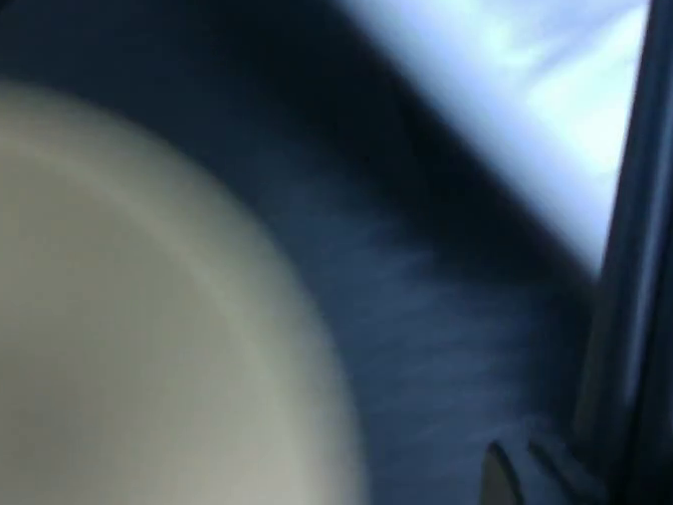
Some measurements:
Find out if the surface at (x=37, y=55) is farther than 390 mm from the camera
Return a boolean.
False
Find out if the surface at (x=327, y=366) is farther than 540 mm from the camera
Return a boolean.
False
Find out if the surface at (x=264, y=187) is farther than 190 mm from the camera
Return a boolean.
True
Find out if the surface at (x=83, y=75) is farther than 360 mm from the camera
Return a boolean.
False
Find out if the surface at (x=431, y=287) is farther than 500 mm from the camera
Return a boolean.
False
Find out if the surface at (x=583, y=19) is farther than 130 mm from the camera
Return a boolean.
True
